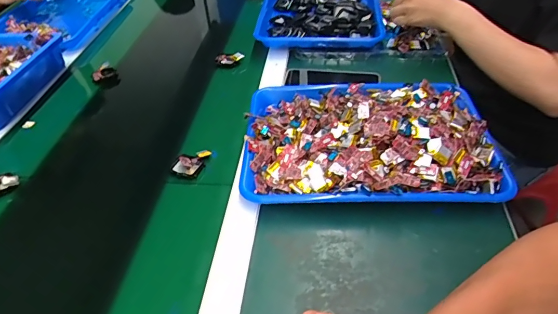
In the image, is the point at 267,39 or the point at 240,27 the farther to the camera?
the point at 240,27

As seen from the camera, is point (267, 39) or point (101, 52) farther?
point (101, 52)

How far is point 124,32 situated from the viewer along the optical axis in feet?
6.705

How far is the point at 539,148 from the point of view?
0.819 meters

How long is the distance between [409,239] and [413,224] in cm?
2.0

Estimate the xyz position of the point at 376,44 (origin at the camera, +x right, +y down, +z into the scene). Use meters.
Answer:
(0.186, -0.212, 0.788)

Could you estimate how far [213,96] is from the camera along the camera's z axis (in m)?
0.791

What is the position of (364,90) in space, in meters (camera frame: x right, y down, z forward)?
(0.131, -0.102, 0.634)

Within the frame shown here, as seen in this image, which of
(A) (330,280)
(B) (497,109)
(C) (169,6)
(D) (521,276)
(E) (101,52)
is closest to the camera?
(D) (521,276)

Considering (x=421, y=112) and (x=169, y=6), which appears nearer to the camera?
(x=421, y=112)

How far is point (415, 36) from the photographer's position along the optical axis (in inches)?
31.76

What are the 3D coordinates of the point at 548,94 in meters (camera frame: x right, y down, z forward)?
(0.415, -0.096, 0.639)

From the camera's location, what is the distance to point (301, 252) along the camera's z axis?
47.3cm

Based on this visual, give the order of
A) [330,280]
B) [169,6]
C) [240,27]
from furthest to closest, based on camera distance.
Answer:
[169,6] → [240,27] → [330,280]

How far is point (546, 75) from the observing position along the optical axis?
24.84 inches

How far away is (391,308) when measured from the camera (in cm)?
41.4

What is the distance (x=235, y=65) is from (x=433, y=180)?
1.485 ft

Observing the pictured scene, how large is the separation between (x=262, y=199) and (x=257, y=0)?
0.658 m

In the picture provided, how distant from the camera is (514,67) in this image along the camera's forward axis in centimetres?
64.2

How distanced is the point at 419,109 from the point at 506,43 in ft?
0.703

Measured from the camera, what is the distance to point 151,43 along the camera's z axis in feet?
6.644

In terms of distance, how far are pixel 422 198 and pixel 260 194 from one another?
0.191 meters
